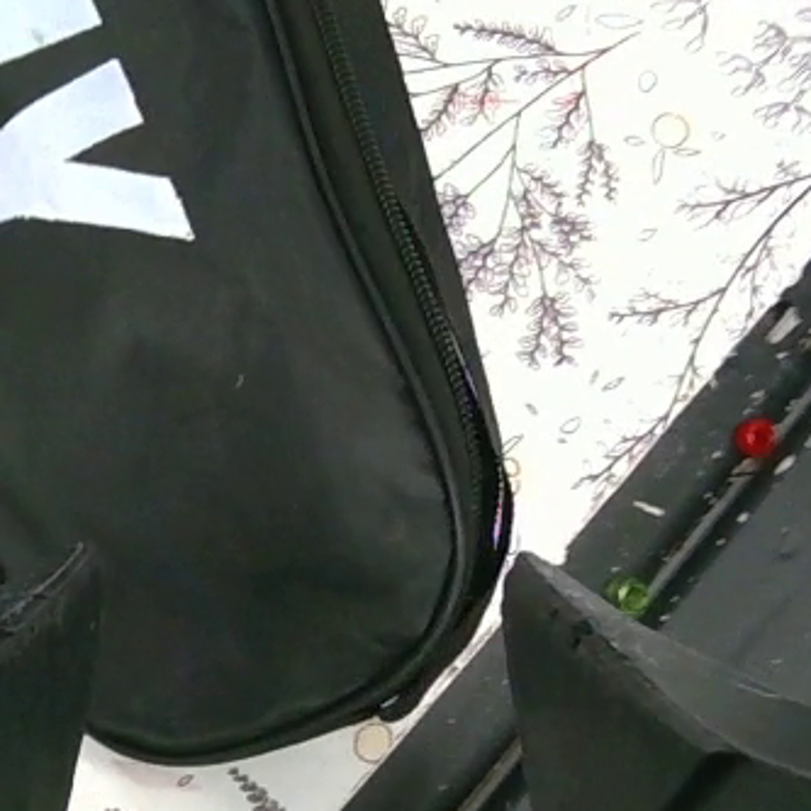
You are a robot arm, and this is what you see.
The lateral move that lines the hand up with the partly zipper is 25 mm right.
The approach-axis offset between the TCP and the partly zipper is 82 mm.
